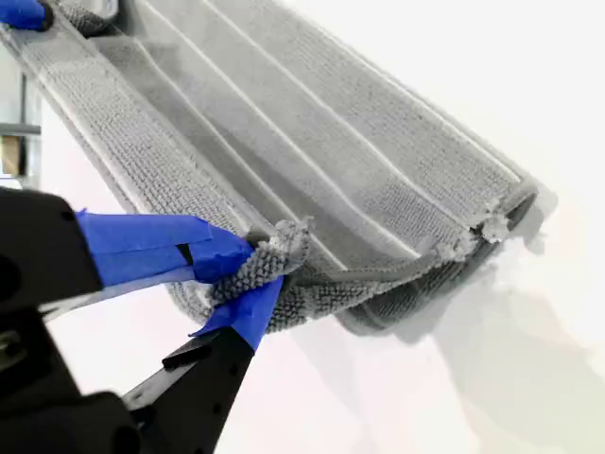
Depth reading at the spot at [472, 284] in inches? 7.0 in
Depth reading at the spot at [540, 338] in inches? 6.4 in
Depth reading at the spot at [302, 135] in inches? 8.0 in
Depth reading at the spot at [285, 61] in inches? 8.5 in
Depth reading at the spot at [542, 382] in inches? 6.5 in
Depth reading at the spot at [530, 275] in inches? 6.4 in
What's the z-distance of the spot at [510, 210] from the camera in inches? 6.2 in
